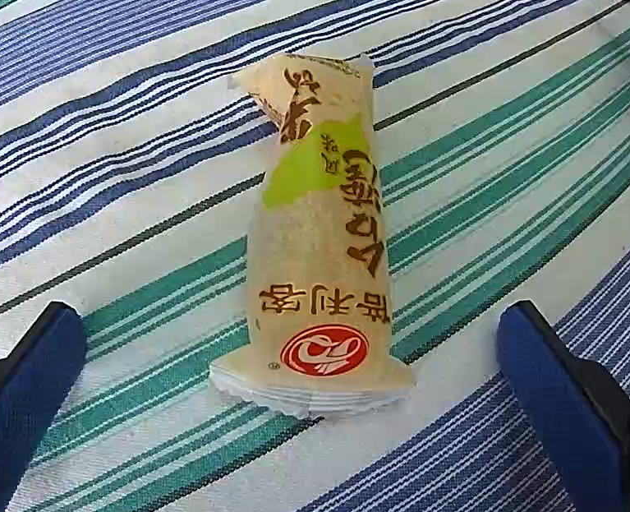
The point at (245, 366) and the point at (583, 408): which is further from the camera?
The point at (245, 366).
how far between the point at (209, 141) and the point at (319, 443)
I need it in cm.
Roughly 8.8 cm.
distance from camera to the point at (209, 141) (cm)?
Roughly 14.1 cm.
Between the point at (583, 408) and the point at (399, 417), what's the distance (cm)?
Roughly 4.4 cm.
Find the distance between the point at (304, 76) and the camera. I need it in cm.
Roughly 11.4 cm.
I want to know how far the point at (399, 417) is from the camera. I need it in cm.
Roughly 10.9 cm.
